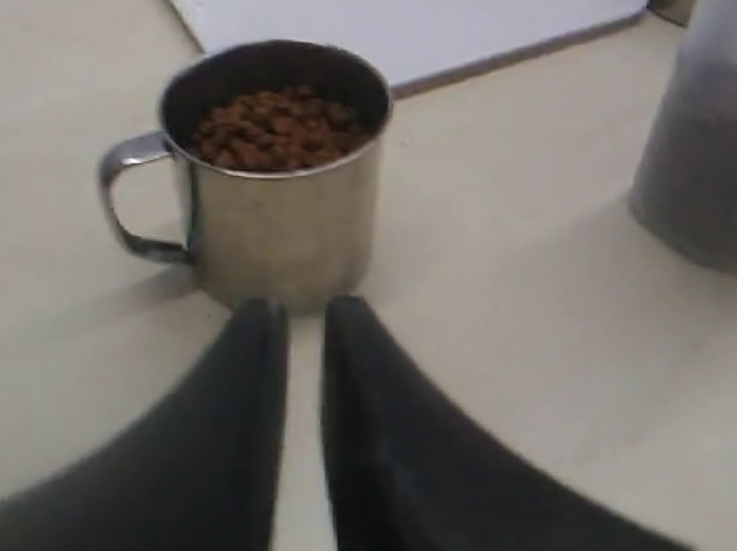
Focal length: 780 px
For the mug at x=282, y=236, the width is 9.3 centimeters.
